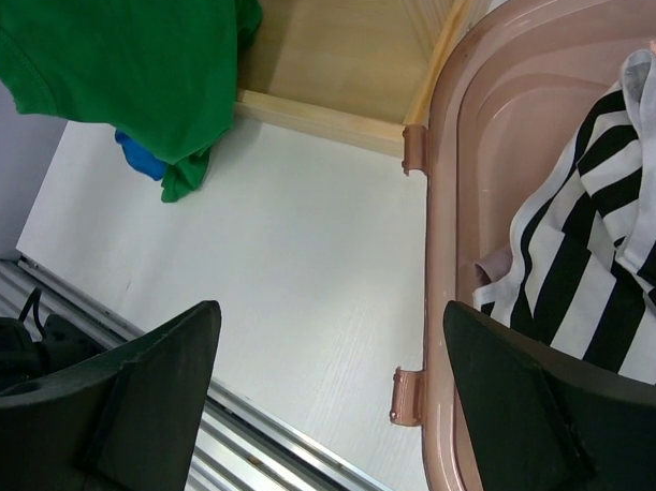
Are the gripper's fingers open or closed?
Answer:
Open
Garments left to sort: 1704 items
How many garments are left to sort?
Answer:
1704 items
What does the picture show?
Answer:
A gripper is over a white surface between a pinkish plastic bin holding black-and-white striped fabric and a wooden box with green fabric draped over it.
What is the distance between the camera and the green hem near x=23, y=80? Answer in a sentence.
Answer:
Its depth is about 31.5 cm.
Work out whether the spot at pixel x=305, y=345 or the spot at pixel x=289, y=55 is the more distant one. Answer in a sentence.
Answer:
The spot at pixel x=289, y=55 is farther.
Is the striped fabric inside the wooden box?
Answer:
No, the striped fabric is in the pinkish-brown plastic bin.
